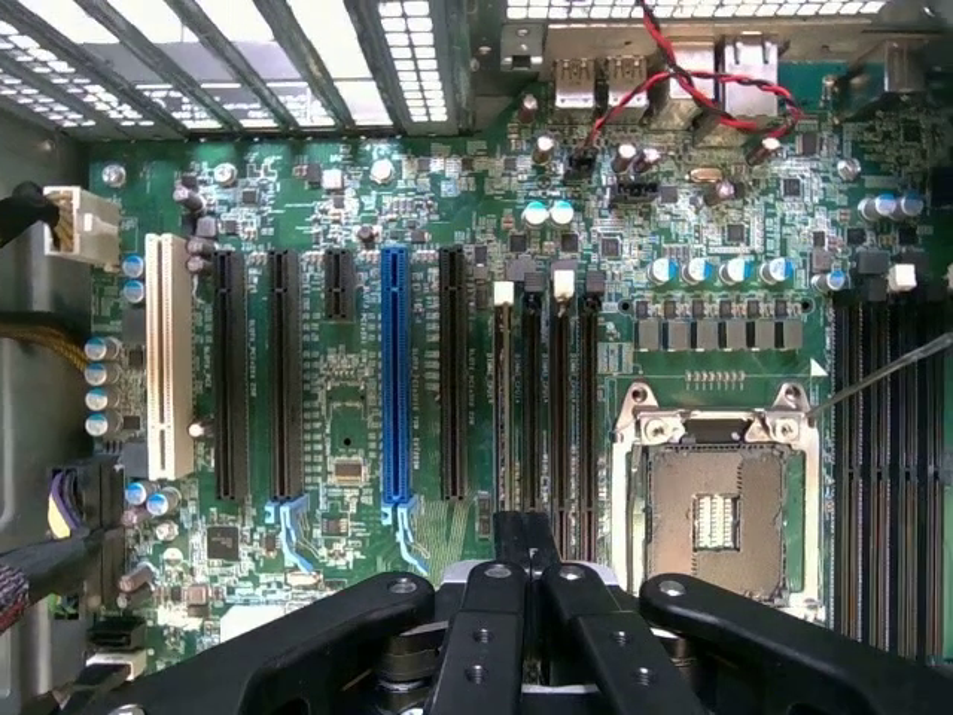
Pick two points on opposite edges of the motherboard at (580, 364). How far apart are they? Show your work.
Physical span ≈ 27.5 cm
Opposite edges: (89, 372), (848, 361)
Span in pixels = √((848 − 89)² + (372 − 361)²) = 759 px
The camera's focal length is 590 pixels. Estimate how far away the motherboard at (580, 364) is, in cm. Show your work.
Distance = focal length × physical span / span in pixels = 590 × 27.5 / 759 = 21.4 cm
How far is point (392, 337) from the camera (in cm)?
20.6
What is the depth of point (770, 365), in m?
0.214
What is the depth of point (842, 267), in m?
0.214
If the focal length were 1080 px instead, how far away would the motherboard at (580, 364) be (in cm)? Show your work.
Distance = focal length × physical span / span in pixels = 1080 × 27.5 / 759 = 39.1 cm
